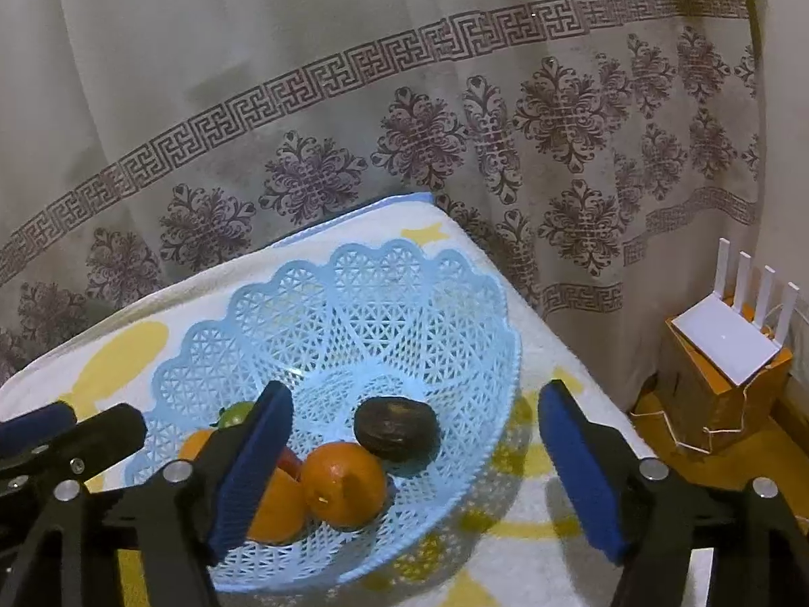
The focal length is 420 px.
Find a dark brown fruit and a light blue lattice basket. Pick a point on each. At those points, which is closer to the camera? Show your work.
Dark brown fruit: at (397, 428), depth ≈ 17.6 cm
Light blue lattice basket: at (376, 298), depth ≈ 26.7 cm
Compare the depths: 17.6 < 26.7
Closer: dark brown fruit
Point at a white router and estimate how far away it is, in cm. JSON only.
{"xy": [728, 338], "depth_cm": 65.1}
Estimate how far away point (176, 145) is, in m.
0.436
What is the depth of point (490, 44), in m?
0.384
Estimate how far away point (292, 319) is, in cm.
27.6
